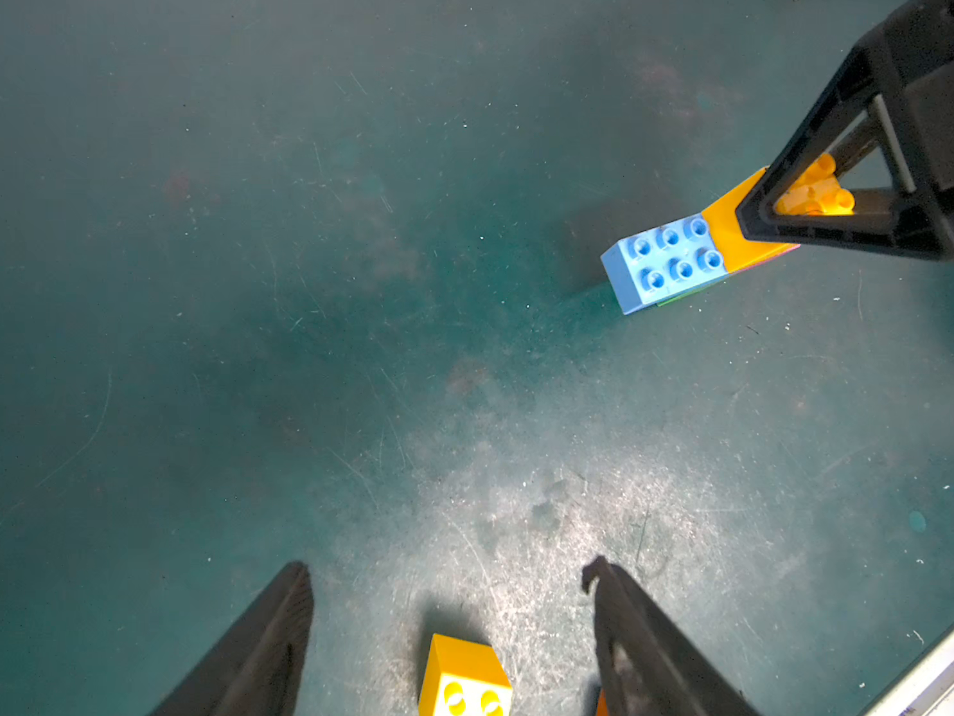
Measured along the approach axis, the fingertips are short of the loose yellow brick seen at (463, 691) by 35 millimeters.
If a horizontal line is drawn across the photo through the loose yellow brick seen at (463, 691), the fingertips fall above it.
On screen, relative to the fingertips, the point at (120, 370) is higher.
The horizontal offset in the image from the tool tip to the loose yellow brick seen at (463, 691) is 5 millimeters to the right.
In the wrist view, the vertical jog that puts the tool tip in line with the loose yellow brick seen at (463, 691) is 108 millimeters down.
